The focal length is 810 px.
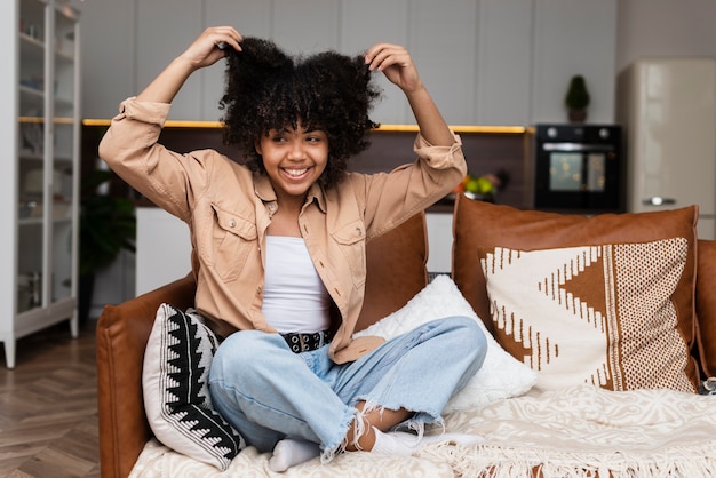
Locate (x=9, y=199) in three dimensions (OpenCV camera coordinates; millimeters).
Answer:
(-1614, -183, 3748)

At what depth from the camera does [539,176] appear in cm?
530

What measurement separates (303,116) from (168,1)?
166 inches

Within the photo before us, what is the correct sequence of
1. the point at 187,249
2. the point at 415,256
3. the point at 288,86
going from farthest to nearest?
the point at 187,249 → the point at 415,256 → the point at 288,86

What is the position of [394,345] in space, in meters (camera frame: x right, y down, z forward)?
(0.08, 0.23, 1.76)

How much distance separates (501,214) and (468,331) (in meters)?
0.61

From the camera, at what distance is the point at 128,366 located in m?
1.50

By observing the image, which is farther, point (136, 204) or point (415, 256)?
point (136, 204)

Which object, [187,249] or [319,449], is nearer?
[319,449]

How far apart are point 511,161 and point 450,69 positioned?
80cm

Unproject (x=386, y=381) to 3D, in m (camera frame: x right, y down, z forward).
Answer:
(0.06, 0.29, 1.66)

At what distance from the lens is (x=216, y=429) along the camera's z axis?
1.54m

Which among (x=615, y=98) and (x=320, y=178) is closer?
(x=320, y=178)

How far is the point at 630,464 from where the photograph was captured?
150 centimetres

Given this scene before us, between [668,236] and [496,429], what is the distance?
30.4 inches

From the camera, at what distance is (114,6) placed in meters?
5.58

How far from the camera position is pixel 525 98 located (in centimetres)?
559

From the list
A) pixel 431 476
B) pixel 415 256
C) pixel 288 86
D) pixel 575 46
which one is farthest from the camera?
pixel 575 46

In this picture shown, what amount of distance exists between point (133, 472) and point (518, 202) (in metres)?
4.73

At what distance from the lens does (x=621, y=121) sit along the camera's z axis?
17.9ft

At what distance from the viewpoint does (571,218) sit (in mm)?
2219

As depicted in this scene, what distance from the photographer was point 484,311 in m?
2.22

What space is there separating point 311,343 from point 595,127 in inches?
155
